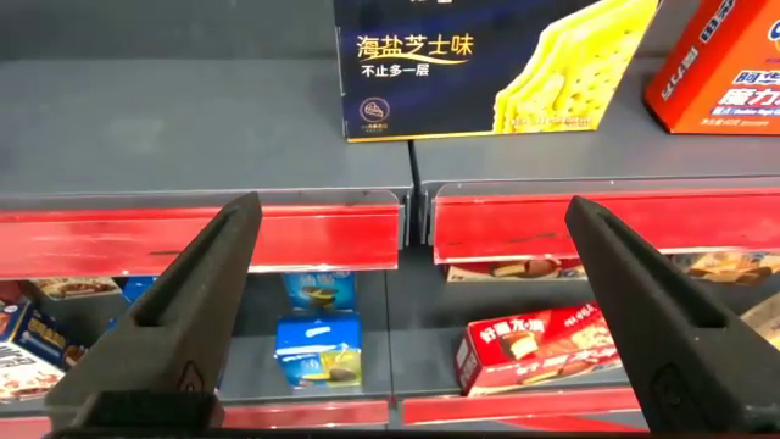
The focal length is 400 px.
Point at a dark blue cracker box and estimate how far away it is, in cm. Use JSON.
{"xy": [318, 340], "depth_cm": 45.4}
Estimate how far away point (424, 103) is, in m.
0.226
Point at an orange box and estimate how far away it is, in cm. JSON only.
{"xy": [713, 90], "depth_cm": 22.6}
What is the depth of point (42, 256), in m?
0.220
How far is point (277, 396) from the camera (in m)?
0.531
